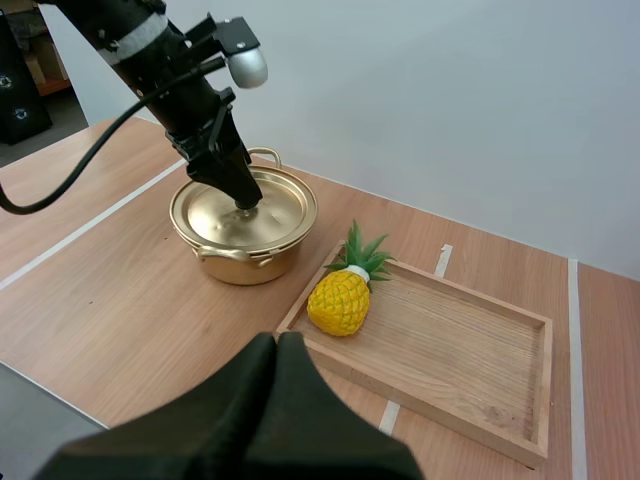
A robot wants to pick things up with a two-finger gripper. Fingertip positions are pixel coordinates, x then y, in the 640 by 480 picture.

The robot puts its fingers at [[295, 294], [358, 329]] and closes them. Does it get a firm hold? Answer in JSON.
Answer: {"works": false, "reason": "off_balance"}

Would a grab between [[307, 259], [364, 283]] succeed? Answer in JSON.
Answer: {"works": false, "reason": "slips"}

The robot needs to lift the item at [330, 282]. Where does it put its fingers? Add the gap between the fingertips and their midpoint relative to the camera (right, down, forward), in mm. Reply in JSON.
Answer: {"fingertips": [[314, 283], [392, 284]], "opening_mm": 87, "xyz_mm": [35, 44, 430]}

